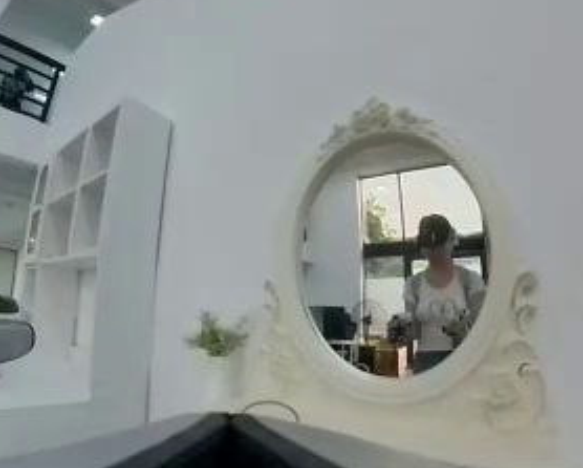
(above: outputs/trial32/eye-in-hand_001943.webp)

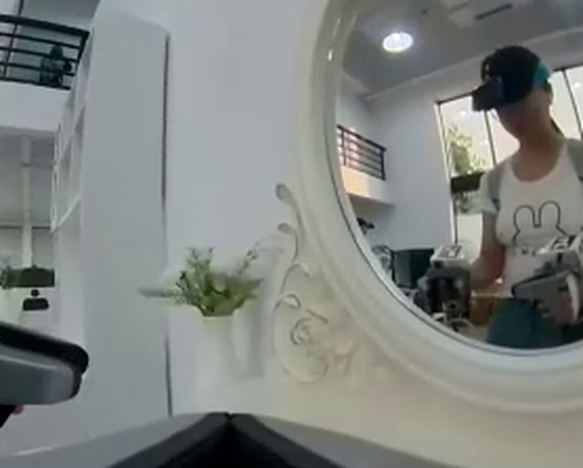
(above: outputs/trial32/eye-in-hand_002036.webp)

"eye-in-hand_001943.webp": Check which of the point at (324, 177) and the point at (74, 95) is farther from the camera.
The point at (74, 95)

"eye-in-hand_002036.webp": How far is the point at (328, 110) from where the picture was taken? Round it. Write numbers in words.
Forty-seven centimetres

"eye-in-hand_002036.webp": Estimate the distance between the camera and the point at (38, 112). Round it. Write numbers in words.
Two hundred thirty-three centimetres

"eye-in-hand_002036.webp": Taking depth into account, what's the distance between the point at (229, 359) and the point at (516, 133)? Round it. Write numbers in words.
Fifty-one centimetres

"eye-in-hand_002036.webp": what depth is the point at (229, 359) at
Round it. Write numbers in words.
Fifty centimetres

